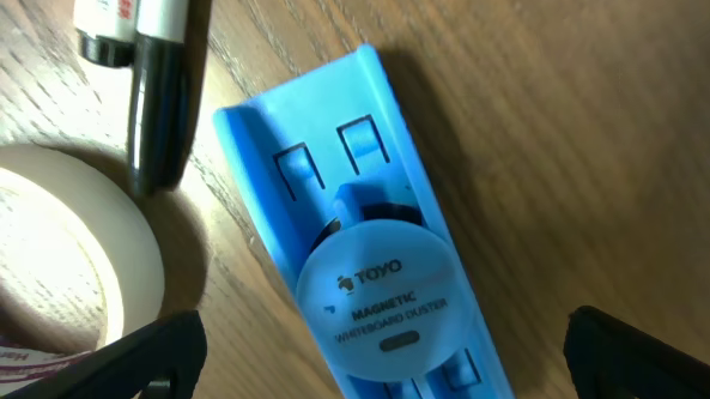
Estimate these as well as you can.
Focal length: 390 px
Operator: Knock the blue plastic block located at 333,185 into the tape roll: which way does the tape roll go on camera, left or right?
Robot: Left
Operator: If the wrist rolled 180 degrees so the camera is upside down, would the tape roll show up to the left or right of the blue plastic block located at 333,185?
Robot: Right
